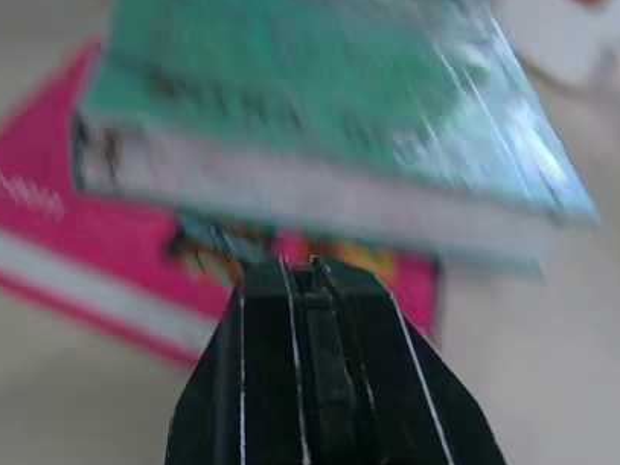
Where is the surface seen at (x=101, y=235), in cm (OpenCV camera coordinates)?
(-5.9, 0.1, 16.4)

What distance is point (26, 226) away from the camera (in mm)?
158

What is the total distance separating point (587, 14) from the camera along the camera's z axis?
0.367 metres

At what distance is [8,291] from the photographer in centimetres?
17.0

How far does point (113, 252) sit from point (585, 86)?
344 mm

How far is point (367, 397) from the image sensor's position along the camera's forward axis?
63 mm

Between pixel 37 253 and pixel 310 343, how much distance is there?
0.119 metres

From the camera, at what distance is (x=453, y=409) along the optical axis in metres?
0.066

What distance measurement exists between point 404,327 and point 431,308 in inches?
4.35

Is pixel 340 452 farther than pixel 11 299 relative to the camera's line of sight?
No

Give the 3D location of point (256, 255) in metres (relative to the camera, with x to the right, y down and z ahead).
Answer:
(-0.016, 0.007, 0.173)

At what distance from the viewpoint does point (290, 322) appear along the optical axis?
7.1 centimetres

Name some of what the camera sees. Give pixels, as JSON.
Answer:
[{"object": "book", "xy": [306, 46]}]

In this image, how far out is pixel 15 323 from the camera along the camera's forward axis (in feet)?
0.542

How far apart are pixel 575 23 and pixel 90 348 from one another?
341 mm

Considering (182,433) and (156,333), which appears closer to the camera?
(182,433)

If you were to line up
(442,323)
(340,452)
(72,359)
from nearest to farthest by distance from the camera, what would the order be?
1. (340,452)
2. (72,359)
3. (442,323)

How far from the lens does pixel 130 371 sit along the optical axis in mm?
169
